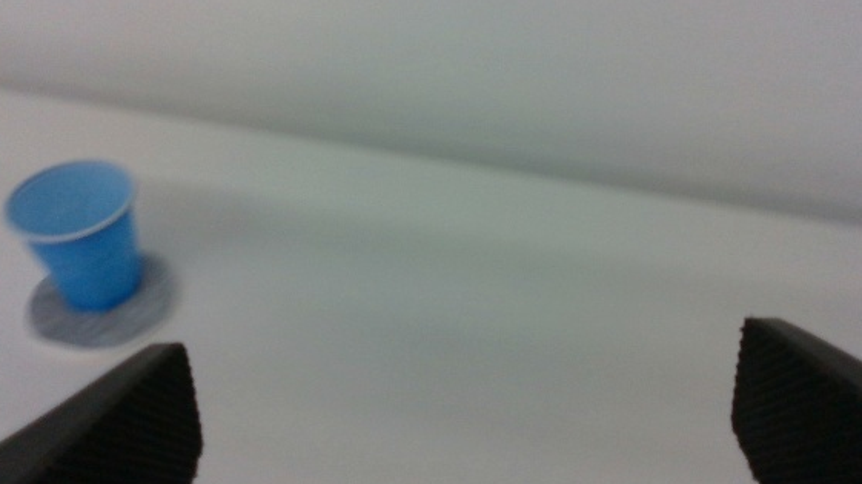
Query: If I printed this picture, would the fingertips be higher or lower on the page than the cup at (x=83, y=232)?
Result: lower
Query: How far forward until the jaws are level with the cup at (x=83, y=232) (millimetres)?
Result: about 272 millimetres
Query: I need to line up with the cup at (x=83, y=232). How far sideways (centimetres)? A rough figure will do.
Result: 21 centimetres left
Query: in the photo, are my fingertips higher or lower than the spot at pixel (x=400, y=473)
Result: higher
